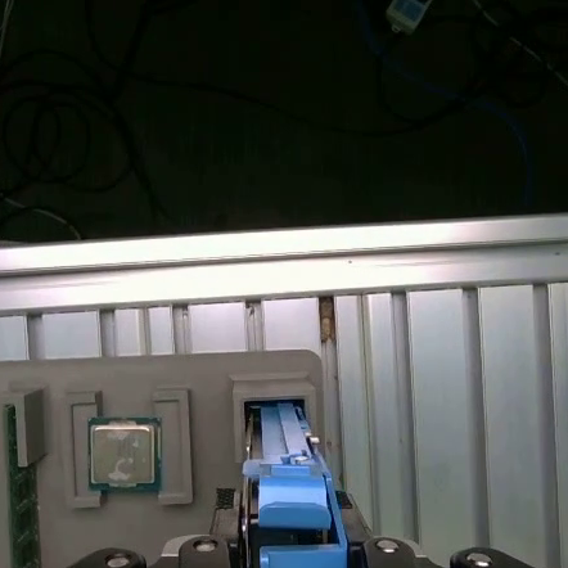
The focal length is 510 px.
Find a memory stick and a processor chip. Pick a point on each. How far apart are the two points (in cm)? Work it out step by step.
Memory stick: at (14, 515), depth ≈ 24.3 cm
Processor chip: at (122, 455), depth ≈ 25.6 cm
Difference across the image ≈ 5.6 cm
Depth difference = 25.6 − 24.3 = 1.3 cm
Straight-line distance = √(difference across the image² + depth difference²) = √(5.6² + 1.3²) = 5.7 cm
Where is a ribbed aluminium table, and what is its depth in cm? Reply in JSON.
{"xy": [490, 387], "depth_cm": 28.0}
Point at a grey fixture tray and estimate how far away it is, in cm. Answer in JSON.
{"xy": [195, 374], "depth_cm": 26.8}
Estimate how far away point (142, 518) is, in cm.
26.8
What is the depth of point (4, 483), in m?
0.267
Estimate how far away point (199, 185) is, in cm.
109.2
